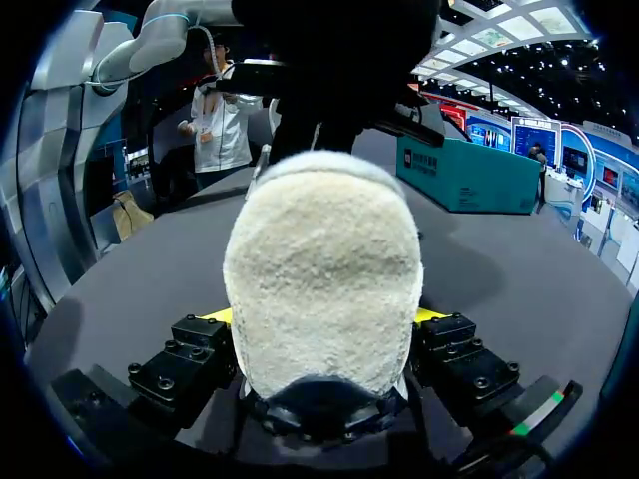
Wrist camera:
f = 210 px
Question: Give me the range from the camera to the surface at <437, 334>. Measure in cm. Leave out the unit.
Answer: 6.5

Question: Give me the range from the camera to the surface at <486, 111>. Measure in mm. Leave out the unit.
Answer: 4285

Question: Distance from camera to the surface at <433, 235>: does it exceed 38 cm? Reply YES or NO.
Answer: NO

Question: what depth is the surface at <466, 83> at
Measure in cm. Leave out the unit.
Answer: 419.2

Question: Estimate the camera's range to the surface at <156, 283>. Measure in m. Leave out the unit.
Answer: 0.175

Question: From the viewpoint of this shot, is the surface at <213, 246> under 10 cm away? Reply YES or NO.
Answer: NO

